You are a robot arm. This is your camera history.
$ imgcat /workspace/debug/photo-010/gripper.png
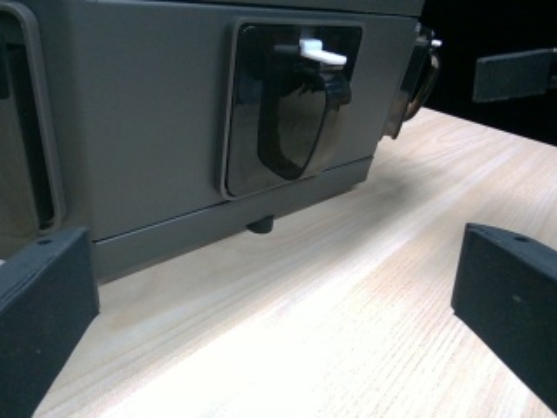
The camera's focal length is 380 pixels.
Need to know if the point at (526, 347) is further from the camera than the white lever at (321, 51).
nope
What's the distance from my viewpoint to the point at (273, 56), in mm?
roughly 153 mm
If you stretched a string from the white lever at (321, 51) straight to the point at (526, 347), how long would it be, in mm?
roughly 125 mm
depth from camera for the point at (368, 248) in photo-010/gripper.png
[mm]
roughly 216 mm
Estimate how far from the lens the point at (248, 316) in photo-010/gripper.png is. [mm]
roughly 159 mm
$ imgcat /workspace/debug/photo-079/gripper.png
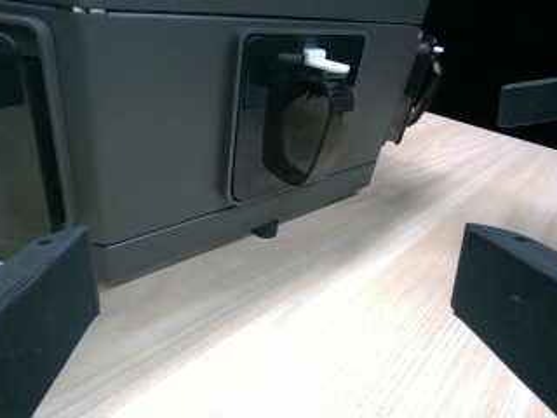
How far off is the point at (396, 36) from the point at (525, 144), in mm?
roughly 339 mm
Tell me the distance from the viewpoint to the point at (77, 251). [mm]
roughly 76 mm
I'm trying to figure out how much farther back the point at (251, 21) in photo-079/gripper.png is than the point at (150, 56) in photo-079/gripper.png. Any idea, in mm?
roughly 21 mm
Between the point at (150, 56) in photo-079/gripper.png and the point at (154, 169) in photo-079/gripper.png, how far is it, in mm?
roughly 42 mm
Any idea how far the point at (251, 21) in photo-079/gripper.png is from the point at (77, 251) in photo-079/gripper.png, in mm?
roughly 109 mm
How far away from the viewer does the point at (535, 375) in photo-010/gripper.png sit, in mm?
roughly 79 mm
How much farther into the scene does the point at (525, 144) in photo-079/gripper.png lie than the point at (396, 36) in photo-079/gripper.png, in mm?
roughly 255 mm
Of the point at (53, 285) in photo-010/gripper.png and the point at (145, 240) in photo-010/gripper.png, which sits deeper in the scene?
the point at (145, 240) in photo-010/gripper.png
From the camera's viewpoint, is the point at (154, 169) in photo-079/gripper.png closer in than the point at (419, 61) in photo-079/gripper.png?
yep
